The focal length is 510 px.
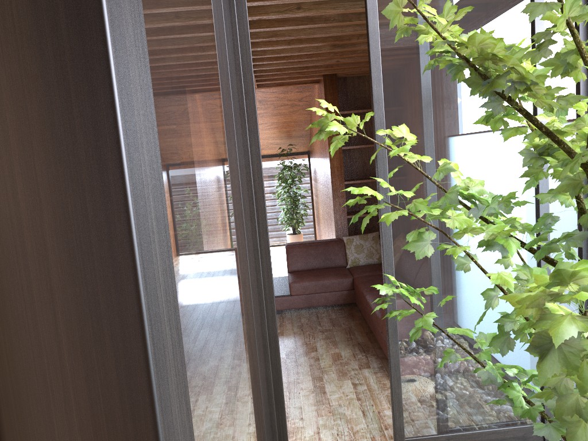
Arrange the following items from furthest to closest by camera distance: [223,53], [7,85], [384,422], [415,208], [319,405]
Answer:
[319,405] → [384,422] → [223,53] → [415,208] → [7,85]

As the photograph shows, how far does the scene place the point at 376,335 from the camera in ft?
12.7

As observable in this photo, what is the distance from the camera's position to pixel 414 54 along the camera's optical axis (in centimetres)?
220

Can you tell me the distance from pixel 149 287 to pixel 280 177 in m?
7.68

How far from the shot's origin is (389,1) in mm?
2166

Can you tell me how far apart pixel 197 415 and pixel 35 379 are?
49 cm

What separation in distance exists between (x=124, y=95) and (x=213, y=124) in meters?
0.96

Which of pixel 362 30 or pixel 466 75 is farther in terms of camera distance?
pixel 362 30

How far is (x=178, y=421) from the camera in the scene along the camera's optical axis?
225mm

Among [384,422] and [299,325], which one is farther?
[299,325]

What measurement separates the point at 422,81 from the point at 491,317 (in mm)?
1124

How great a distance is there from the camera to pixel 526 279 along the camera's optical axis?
1.31 meters

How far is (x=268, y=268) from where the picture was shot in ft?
7.39

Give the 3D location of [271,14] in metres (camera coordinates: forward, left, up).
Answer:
(2.94, 0.18, 1.21)

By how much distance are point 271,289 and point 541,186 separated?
1294 mm

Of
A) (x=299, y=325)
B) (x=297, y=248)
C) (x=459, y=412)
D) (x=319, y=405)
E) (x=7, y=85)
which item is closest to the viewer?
(x=7, y=85)

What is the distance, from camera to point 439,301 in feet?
7.69

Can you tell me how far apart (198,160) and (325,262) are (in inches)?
175

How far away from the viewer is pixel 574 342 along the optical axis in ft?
2.19

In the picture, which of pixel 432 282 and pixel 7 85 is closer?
pixel 7 85

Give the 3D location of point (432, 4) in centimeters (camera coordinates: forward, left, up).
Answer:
(218, -55, 93)

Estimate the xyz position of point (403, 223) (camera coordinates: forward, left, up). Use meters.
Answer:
(2.29, -0.45, 0.00)

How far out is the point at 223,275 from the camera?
41.1 inches
